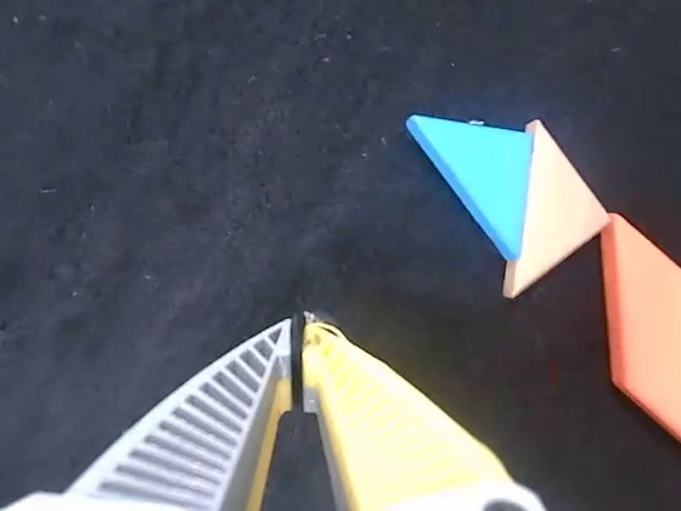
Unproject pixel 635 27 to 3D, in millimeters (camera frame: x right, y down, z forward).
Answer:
(86, -66, 164)

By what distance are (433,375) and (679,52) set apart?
118mm

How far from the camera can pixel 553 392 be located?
16.1cm

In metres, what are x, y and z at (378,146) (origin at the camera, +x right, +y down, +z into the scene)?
(0.011, -0.031, 0.159)

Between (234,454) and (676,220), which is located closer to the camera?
(234,454)

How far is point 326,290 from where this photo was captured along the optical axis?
0.510 ft

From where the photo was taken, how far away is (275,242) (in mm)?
155

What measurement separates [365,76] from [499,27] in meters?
0.041

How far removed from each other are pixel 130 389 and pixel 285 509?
0.054 meters

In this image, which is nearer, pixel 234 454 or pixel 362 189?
pixel 234 454

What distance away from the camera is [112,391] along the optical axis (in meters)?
0.152

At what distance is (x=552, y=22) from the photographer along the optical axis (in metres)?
0.162

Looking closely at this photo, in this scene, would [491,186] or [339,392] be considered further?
[491,186]

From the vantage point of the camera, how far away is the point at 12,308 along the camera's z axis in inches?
5.90

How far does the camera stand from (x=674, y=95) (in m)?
0.164

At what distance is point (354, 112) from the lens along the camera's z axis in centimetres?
15.9

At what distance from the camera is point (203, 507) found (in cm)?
7.7

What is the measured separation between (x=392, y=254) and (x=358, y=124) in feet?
0.126

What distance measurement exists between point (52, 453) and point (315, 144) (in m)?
0.113

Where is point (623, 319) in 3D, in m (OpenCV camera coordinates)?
(0.078, 0.018, 0.156)

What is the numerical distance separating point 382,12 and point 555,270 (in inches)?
3.51
